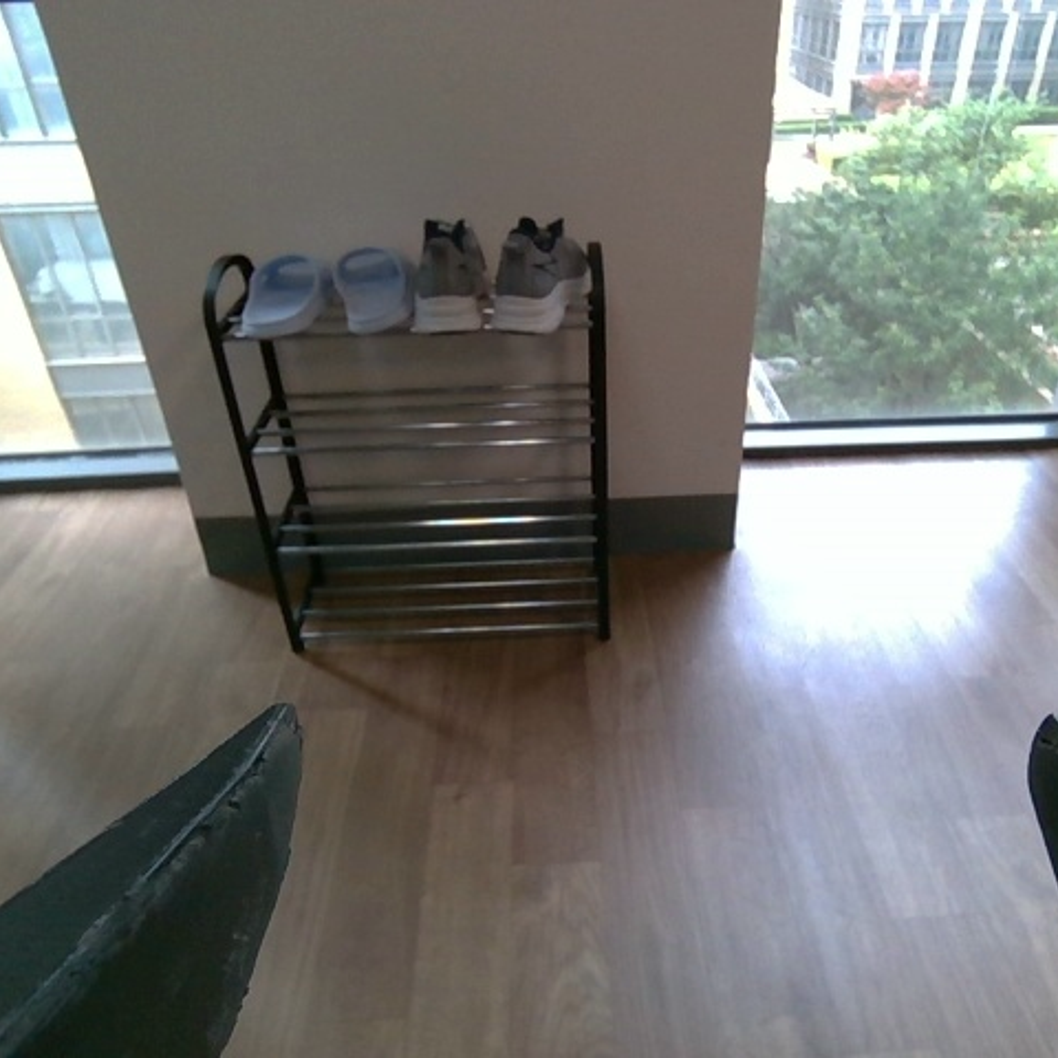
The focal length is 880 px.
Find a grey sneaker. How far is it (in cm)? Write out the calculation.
Pixel: (543, 270)
Endpoints: (539, 330), (546, 225)
Size in pixels = √((546 − 539)² + (330 − 225)²) = 105 px
Real size ≈ 13.8 cm
Distance = focal length × real size / size in pixels = 880 × 13.8 / 105 = 115.7 cm
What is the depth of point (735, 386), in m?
1.357
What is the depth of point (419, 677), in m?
1.216
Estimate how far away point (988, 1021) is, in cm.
82.4
